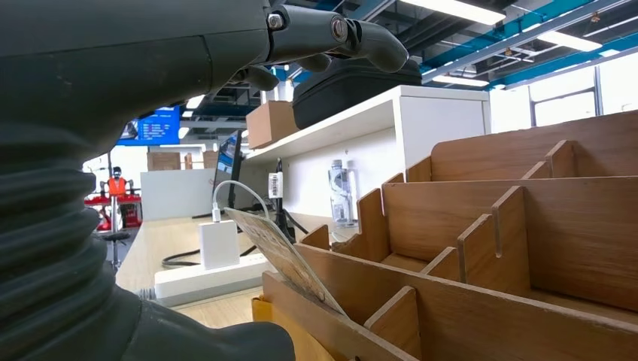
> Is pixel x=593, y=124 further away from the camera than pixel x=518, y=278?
yes
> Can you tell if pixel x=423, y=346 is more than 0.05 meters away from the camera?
yes
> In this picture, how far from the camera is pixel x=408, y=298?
0.112 meters
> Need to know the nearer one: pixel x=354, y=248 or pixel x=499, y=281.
pixel x=499, y=281
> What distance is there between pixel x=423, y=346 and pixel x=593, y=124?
0.146 meters
